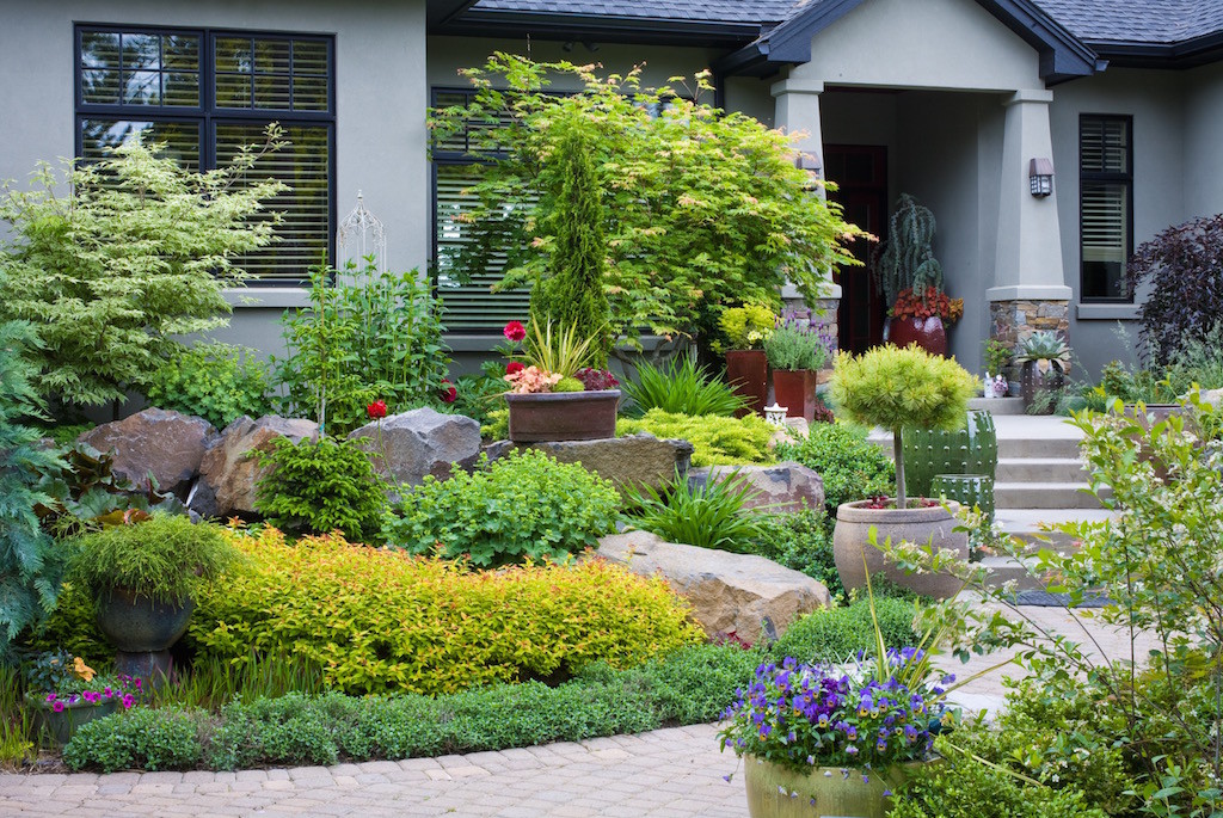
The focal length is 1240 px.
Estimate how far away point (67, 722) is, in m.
5.023
